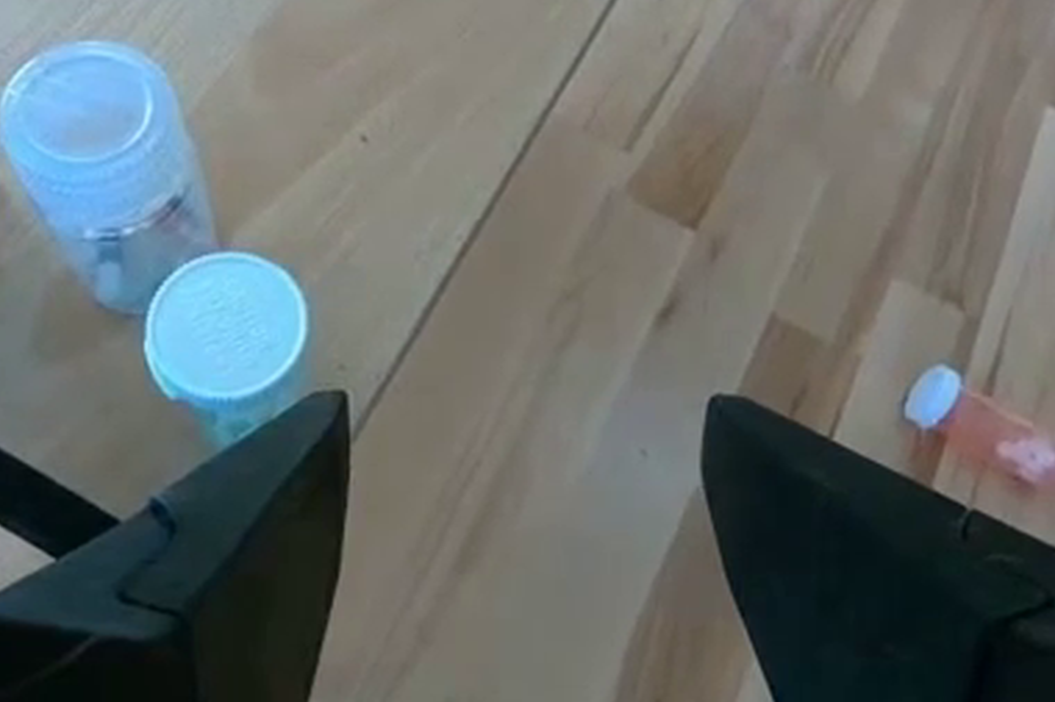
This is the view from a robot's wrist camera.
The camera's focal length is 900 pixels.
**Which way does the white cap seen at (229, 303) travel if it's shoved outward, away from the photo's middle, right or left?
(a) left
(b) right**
(a)

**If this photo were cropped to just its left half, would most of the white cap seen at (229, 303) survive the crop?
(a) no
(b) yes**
(b)

